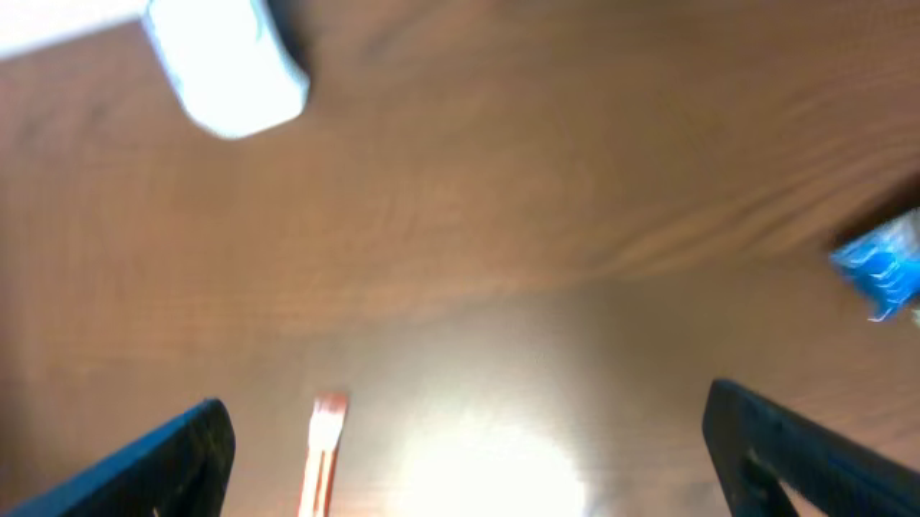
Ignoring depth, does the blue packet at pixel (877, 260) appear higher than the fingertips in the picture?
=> Yes.
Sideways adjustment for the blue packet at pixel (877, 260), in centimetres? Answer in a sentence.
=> Lining my fingers up with the blue packet at pixel (877, 260) takes a sideways move of 31.7 centimetres to the right.
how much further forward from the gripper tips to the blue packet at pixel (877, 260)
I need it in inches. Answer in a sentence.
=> The along-axis distance from the fingertips to the blue packet at pixel (877, 260) works out to 9.7 inches.
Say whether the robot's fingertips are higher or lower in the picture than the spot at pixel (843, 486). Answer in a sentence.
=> In the picture, the robot's fingertips appear higher than the spot at pixel (843, 486).
